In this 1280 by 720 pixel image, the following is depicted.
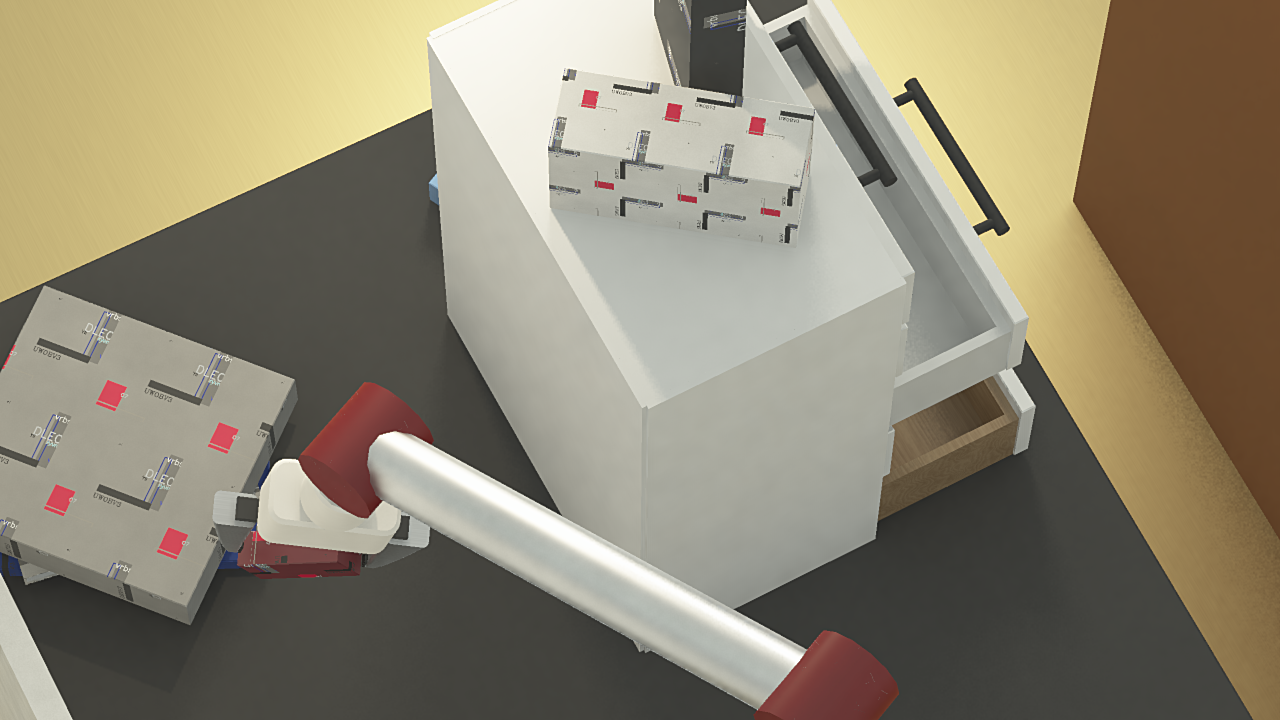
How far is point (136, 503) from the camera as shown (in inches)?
144.90

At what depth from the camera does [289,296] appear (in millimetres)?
3823

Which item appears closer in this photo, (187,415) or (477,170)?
(477,170)

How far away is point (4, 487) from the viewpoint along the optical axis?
3.685 meters

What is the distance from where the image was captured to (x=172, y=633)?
3.707 meters

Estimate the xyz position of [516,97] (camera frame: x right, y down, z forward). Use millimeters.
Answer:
(-85, -180, 3385)

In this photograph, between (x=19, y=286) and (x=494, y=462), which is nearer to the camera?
(x=494, y=462)

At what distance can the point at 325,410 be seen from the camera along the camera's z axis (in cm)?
378.4

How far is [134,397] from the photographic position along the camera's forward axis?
3.716 meters

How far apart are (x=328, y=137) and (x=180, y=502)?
1.139 meters

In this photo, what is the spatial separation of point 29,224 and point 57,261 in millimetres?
49

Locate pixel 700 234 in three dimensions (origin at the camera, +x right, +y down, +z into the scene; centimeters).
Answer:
(4.1, -8.5, 334.2)

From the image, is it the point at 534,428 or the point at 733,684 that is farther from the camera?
the point at 534,428

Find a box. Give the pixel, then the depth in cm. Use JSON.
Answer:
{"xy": [295, 560], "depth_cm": 353.2}

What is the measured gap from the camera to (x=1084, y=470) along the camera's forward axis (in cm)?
376.5

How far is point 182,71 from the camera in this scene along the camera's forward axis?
4802mm

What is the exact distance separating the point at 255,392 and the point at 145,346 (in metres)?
0.093

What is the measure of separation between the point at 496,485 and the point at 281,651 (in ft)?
1.803
